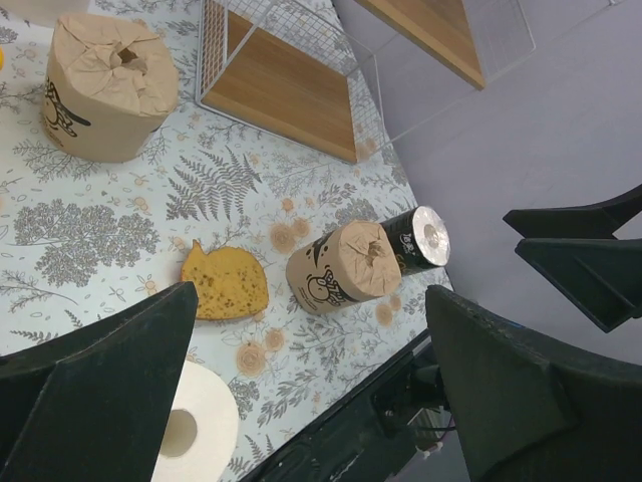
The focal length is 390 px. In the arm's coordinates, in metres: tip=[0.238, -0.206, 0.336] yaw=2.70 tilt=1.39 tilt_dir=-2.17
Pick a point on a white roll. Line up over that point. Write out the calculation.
White roll: pixel (199, 441)
Spot straight below the gripper: (94, 375)
Error right in the image ≈ 0.065 m
Error up in the image ≈ -0.053 m
Image right, in the arm's axes = (cos(yaw), sin(yaw)) = (cos(2.70), sin(2.70)) = (-0.904, 0.427)
Image up, in the arm's axes = (-sin(yaw), cos(yaw)) = (-0.427, -0.904)
Move = error right * image right + error up * image up = 0.065 * (-0.904, 0.427) + (-0.053) * (-0.427, -0.904) = (-0.036, 0.076) m
Goal = tip + move = (0.238, -0.206) + (-0.036, 0.076) = (0.202, -0.130) m
Length of the move = sqrt((-0.036)^2 + 0.076^2) = 0.084 m
Lined up to begin with (within 0.02 m)? 0.084 >= 0.02, so no
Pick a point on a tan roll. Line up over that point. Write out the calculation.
Tan roll: pixel (348, 268)
Spot straight below the gripper: (94, 375)
Error right in the image ≈ 0.220 m
Error up in the image ≈ 0.129 m
Image right, in the arm's axes = (cos(yaw), sin(yaw)) = (cos(2.70), sin(2.70)) = (-0.904, 0.427)
Image up, in the arm's axes = (-sin(yaw), cos(yaw)) = (-0.427, -0.904)
Move = error right * image right + error up * image up = 0.220 * (-0.904, 0.427) + 0.129 * (-0.427, -0.904) = (-0.254, -0.023) m
Goal = tip + move = (0.238, -0.206) + (-0.254, -0.023) = (-0.016, -0.229) m
Length of the move = sqrt((-0.254)^2 + (-0.023)^2) = 0.255 m
Lined up to begin with (within 0.02 m)? 0.255 >= 0.02, so no
